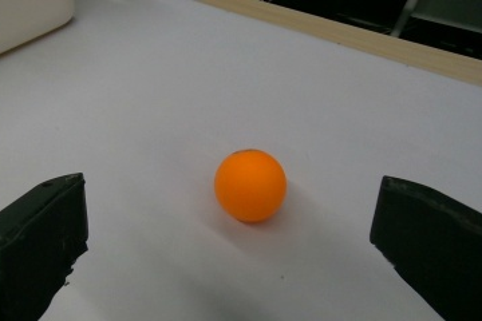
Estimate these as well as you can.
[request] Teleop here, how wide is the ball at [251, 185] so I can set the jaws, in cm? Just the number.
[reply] 3.8
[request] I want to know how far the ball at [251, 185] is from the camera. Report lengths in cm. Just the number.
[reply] 15.1
